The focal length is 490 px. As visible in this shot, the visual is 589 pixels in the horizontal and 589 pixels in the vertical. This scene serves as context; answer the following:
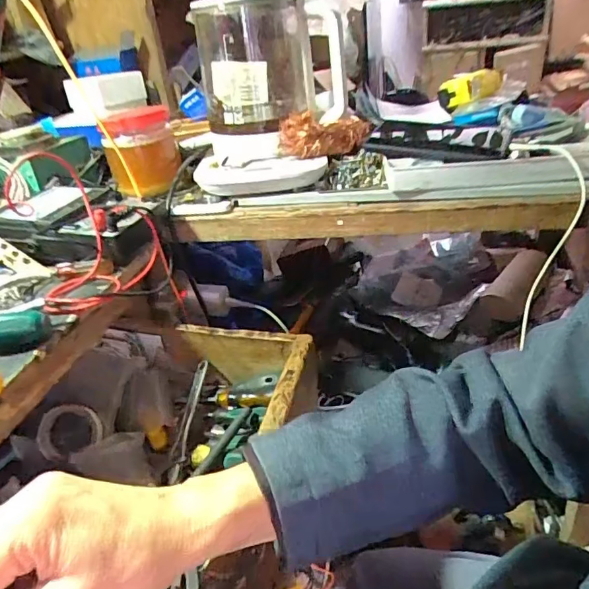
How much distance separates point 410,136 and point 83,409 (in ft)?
1.660

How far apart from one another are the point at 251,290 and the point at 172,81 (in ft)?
1.702

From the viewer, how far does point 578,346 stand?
0.286 metres

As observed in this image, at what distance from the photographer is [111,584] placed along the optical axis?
256mm

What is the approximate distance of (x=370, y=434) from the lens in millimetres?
333

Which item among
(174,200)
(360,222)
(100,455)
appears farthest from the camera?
(174,200)

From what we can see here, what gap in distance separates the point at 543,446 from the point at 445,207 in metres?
0.307

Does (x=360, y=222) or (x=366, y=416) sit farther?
(x=360, y=222)

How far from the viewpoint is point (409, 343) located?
84.9 cm

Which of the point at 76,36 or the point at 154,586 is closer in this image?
the point at 154,586

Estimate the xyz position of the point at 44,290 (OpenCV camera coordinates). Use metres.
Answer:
(-0.261, -0.004, 0.517)

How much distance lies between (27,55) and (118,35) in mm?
184

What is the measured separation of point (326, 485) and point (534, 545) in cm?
31.0

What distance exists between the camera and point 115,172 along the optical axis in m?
0.656

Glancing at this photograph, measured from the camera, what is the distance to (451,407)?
0.353m

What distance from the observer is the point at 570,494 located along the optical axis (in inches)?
12.27

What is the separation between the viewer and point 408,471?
1.085ft

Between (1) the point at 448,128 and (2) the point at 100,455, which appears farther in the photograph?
(1) the point at 448,128

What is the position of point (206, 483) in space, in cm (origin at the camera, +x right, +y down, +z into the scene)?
(-5.6, 11.9, 31.2)

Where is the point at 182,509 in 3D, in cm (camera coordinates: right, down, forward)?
(-6.5, 12.5, 28.8)

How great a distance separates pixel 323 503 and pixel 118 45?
105.3 centimetres

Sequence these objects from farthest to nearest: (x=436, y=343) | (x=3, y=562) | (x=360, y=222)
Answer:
(x=436, y=343), (x=360, y=222), (x=3, y=562)

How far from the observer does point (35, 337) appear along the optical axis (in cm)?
42.0
